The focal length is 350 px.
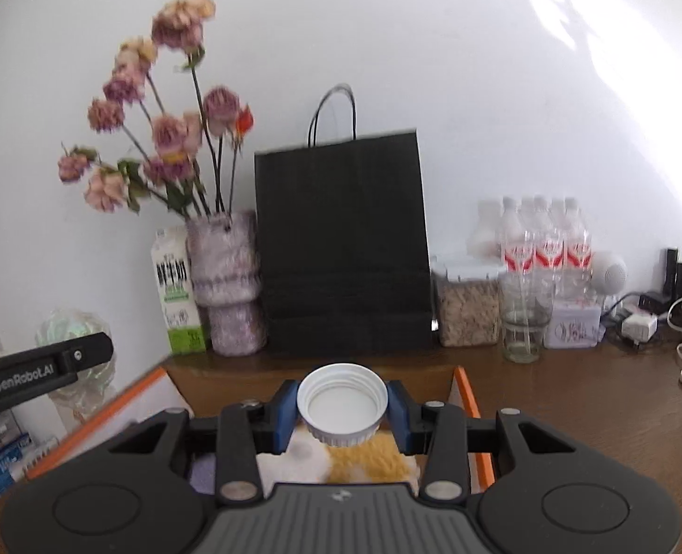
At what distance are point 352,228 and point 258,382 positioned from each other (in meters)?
0.26

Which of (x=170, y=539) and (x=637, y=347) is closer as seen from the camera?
(x=170, y=539)

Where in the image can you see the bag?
[75,333]

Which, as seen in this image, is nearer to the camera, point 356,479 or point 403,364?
point 356,479

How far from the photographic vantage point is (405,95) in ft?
1.78

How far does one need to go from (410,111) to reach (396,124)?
0.04 meters

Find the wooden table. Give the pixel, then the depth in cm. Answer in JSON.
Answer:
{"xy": [576, 412], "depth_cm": 29.6}

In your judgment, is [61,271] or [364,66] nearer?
[364,66]

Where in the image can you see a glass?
(522,328)

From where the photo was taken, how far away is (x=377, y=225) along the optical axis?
1.607 ft

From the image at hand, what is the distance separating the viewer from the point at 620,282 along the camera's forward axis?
47.7 centimetres

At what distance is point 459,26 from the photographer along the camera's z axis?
49.5 centimetres

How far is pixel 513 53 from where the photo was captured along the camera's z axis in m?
0.49

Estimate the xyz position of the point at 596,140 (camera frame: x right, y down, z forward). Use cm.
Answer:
(48.2, -27.3, 49.2)

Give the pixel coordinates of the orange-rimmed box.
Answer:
(466,398)

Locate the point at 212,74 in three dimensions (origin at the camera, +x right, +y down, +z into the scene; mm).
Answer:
(-256, -414, 582)

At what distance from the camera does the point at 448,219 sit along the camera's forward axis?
0.58 metres

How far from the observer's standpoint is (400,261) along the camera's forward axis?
0.49 metres

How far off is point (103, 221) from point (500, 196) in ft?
2.80

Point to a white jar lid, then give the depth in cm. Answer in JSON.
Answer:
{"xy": [342, 400], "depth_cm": 13.0}

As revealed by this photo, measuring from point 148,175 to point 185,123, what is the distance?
167mm

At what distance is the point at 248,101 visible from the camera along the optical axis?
1.918 ft
